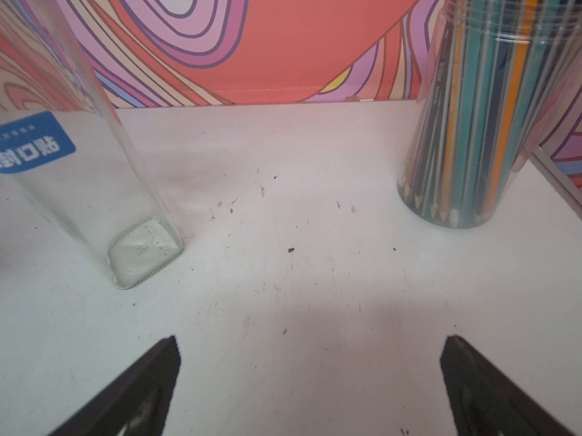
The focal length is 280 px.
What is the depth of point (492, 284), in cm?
19.7
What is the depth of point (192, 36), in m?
0.37
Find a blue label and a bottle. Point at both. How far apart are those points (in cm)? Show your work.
Blue label: at (22, 144), depth ≈ 12.3 cm
Bottle: at (47, 111), depth ≈ 12.5 cm
Gap in the image plane ≈ 1.7 cm
Depth gap = 12.5 - 12.3 = 0.2 cm
Straight-line distance = √(gap in the image plane² + depth gap²) = √(1.7² + 0.2²) = 1.7 cm
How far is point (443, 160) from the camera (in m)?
0.20
